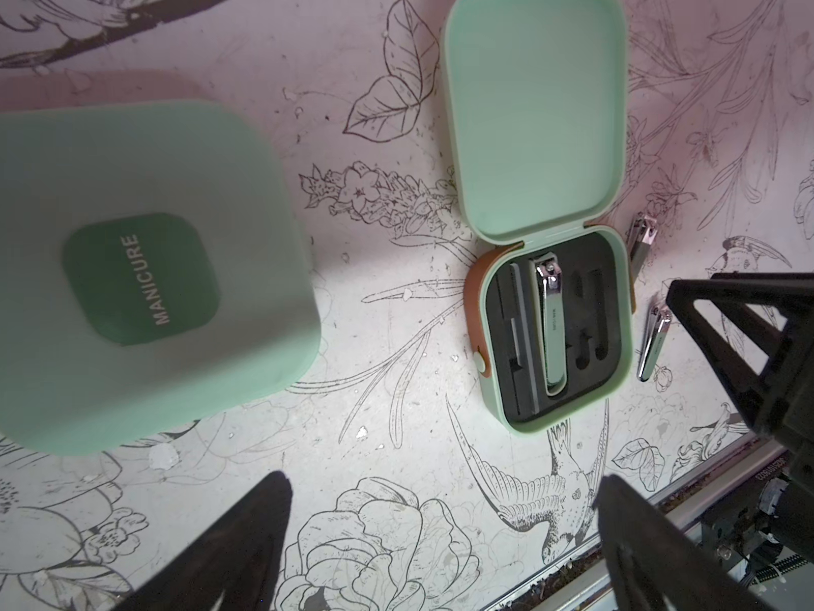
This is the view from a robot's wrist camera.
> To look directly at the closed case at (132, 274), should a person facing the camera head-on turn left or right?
right
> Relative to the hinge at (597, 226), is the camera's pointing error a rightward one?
no
